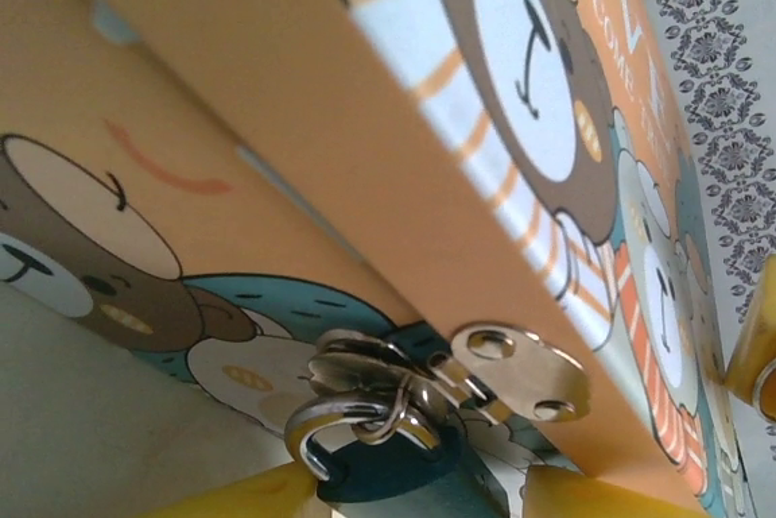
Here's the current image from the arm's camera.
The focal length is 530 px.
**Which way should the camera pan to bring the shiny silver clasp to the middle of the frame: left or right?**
right

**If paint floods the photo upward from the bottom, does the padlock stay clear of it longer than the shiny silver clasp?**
no

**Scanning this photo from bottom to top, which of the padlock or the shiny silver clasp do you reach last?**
the shiny silver clasp

